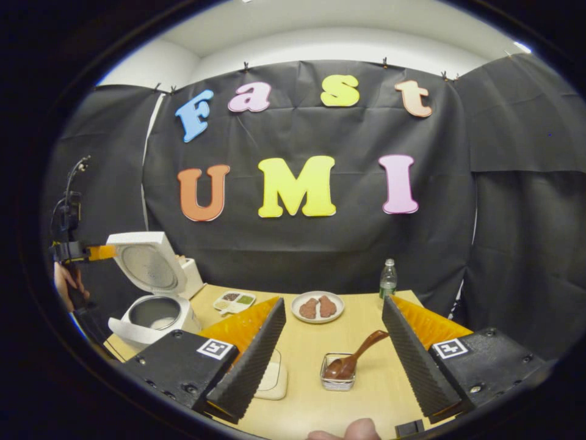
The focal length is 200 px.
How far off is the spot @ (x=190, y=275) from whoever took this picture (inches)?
About 31.3 inches.
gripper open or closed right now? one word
Open
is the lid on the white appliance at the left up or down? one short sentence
The lid is up.
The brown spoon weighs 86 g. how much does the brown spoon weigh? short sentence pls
The brown spoon weighs 86 g.
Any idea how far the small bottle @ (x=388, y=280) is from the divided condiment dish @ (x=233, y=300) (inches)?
About 24.6 inches.
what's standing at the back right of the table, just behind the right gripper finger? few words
a clear bottle with a label
